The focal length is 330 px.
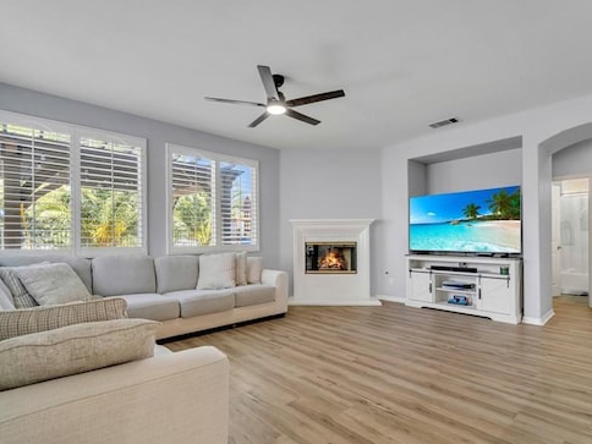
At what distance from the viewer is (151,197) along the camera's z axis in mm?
4298

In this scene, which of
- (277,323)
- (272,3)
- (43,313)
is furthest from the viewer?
(277,323)

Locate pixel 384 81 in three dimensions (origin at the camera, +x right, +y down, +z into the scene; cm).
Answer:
(87, -138, 336)

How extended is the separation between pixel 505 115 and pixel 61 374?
5138 mm

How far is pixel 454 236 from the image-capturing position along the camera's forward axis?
15.9ft

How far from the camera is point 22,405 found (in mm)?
856

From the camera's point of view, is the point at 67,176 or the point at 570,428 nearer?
the point at 570,428

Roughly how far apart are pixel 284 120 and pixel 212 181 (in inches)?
55.3

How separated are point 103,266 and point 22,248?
757mm

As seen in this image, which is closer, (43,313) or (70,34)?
(43,313)

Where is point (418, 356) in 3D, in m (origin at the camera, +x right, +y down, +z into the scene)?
(1.10, 1.21, 2.97)

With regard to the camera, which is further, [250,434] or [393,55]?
[393,55]

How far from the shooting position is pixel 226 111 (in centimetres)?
410

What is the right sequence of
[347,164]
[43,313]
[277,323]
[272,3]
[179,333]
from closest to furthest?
[43,313] → [272,3] → [179,333] → [277,323] → [347,164]

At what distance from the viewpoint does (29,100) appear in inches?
138

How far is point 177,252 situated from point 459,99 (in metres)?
3.93

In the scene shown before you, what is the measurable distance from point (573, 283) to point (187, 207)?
23.1 ft

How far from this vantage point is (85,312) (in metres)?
1.27

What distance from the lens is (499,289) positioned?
4.31 m

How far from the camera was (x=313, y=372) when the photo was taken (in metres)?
2.62

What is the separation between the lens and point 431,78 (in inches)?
131

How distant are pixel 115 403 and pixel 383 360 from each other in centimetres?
240

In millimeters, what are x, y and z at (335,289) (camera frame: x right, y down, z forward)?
(645, 1109, 5433)
